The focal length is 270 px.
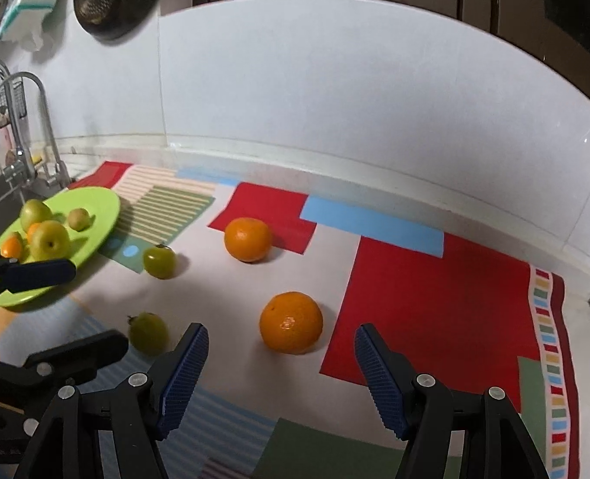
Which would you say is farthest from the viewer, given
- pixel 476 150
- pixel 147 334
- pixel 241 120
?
pixel 241 120

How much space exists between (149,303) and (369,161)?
25.9 cm

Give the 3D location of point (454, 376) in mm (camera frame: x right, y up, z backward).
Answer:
(119, -98, -151)

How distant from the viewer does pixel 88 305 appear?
0.561ft

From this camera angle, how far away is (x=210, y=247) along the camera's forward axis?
0.243 metres

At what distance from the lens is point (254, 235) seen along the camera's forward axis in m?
0.215

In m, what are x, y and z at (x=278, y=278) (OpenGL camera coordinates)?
(-0.014, -0.033, -0.220)

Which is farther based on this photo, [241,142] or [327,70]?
[241,142]

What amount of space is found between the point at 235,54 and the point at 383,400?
334 mm

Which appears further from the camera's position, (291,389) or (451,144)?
(451,144)

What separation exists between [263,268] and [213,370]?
0.100 m

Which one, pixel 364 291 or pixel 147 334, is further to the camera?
pixel 364 291

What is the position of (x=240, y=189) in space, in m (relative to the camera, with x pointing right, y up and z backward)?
(-0.065, 0.061, -0.311)

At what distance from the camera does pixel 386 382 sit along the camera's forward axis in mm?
77

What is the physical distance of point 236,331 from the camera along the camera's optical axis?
17.7cm

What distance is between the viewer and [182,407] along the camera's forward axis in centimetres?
7.2

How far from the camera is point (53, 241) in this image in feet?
0.575

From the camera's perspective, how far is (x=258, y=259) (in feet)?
0.735

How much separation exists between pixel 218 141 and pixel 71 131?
426 millimetres

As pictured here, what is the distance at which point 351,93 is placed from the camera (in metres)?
0.241

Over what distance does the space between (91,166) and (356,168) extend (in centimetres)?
50.0

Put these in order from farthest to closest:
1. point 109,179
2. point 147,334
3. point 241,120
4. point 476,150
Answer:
point 109,179, point 241,120, point 476,150, point 147,334

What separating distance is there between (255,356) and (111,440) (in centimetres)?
11.5
